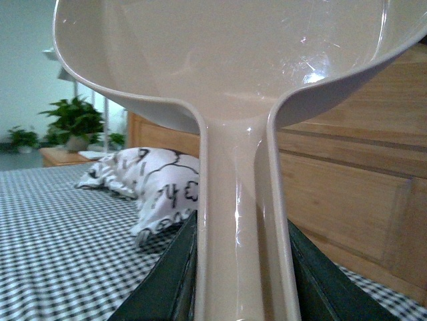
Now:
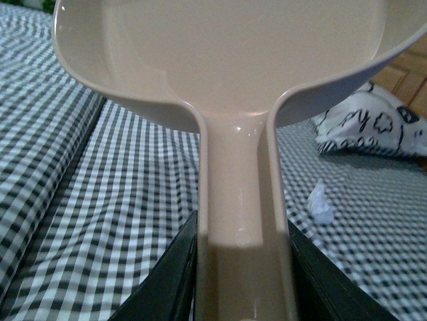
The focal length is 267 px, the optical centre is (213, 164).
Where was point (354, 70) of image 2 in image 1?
moved
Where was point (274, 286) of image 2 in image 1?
on the gripper
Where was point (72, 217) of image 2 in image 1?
out of view
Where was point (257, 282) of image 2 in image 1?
moved
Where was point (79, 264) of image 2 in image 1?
out of view
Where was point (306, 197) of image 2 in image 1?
hidden
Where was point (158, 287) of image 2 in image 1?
on the gripper
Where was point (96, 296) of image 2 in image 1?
out of view
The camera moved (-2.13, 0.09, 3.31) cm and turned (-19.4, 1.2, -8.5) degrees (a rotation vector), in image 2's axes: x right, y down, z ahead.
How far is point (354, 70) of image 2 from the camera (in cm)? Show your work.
Match in image 1: it moved, so can't triangulate
Depth ≈ 9.8 cm
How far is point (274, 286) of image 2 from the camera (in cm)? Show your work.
Match in image 1: it moves with the camera, so can't triangulate
Depth ≈ 8.0 cm
